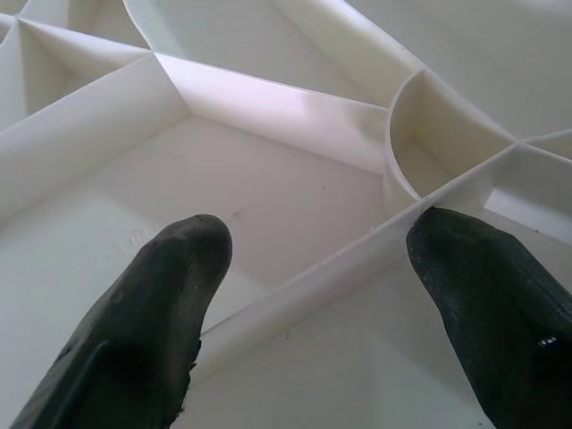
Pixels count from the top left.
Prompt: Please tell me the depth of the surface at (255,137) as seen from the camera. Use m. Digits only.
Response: 0.175

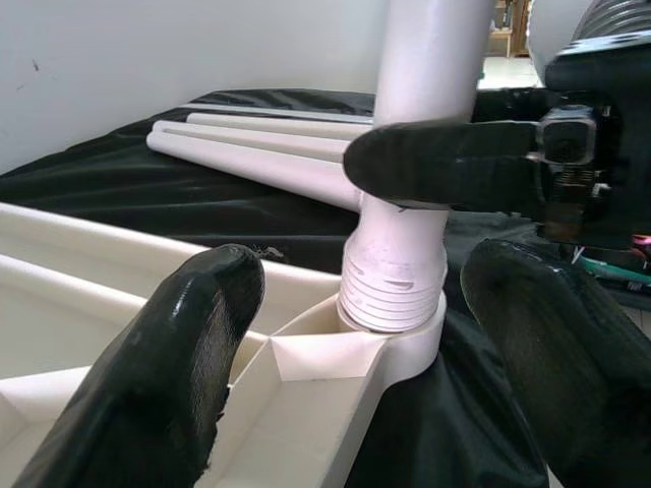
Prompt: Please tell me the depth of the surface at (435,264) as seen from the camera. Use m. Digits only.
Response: 0.185

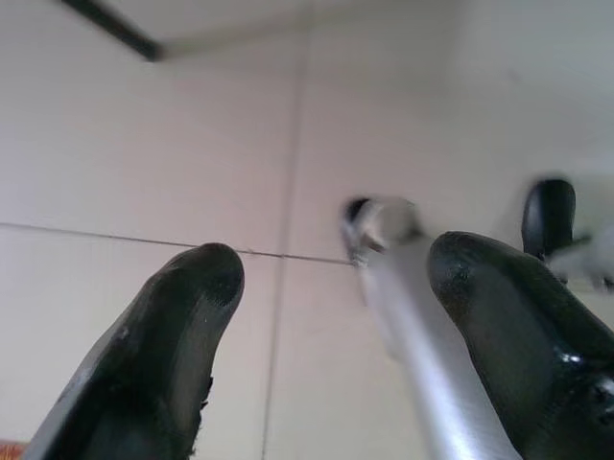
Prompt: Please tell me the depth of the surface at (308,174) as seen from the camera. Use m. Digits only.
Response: 0.626

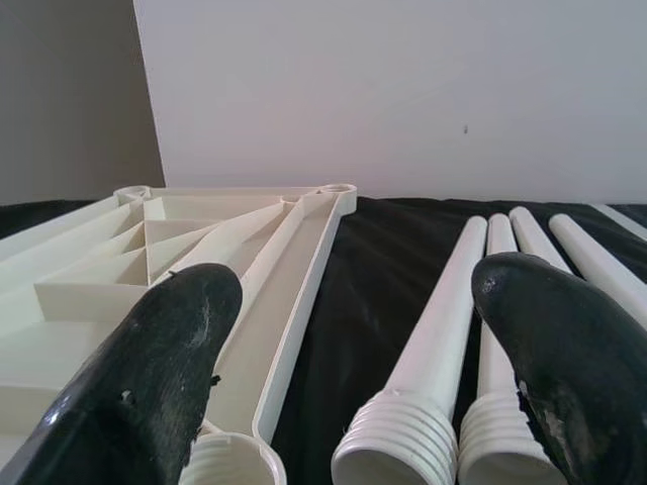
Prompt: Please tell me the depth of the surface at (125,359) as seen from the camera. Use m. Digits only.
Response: 0.061

